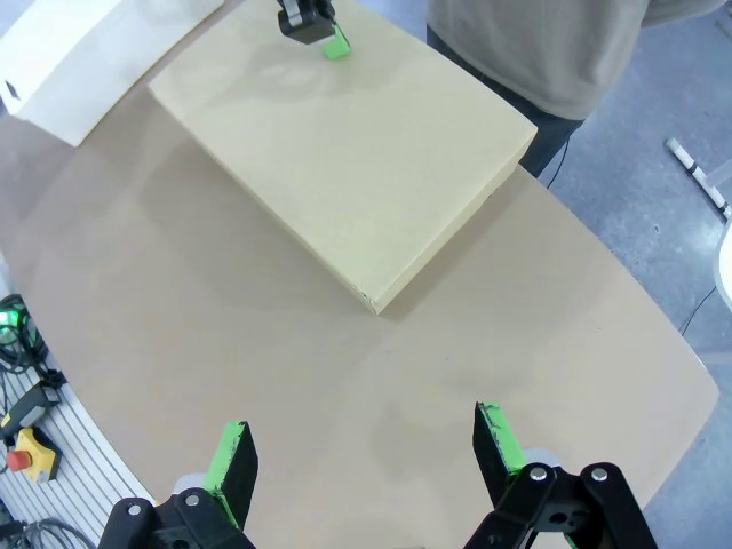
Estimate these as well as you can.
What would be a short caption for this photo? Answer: Robot grippers around a pale box on a table
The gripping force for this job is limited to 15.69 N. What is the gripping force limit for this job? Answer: The gripping force limit is 15.69 N.
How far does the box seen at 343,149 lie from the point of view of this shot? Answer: 0.337m
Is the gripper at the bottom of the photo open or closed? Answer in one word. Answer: Open
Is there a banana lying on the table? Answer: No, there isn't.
